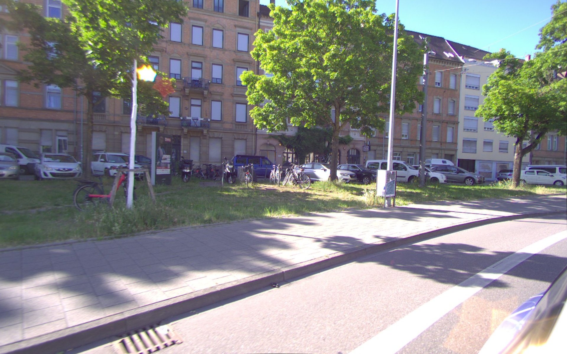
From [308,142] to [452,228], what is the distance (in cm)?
2504

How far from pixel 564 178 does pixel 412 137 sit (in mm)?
14409

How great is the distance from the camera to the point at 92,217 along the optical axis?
595cm

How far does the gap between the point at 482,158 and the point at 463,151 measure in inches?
146

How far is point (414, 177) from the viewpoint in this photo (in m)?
21.3

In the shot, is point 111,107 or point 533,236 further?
point 111,107

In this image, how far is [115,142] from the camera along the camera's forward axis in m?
26.6

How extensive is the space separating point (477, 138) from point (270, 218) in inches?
1641

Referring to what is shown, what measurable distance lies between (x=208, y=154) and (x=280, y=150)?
24.4 ft

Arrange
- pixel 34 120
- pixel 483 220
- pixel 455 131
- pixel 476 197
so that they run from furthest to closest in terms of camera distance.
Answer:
pixel 455 131 → pixel 34 120 → pixel 476 197 → pixel 483 220

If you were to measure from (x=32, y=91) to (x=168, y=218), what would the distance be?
26845 mm

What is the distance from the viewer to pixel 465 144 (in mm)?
38539

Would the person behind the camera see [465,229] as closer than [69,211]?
No

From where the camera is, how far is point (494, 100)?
20433 mm

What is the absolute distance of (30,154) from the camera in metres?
22.1

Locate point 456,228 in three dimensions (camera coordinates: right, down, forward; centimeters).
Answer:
(461, 137, 763)

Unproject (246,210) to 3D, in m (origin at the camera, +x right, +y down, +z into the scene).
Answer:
(-0.91, 0.98, 8.06)

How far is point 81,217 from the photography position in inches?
244

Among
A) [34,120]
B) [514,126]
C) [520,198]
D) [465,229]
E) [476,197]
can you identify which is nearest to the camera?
[465,229]

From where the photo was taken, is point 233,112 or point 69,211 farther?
point 233,112

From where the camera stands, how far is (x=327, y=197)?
12.1 metres

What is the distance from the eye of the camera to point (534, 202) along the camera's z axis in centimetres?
1382

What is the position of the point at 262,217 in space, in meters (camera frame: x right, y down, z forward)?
(-0.42, 1.06, 7.29)
